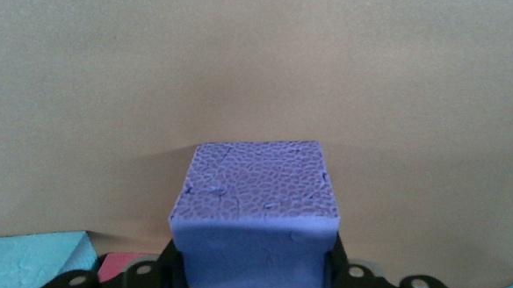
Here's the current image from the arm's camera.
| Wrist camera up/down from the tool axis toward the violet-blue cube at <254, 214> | up |
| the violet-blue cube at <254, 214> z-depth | 12.4 cm |
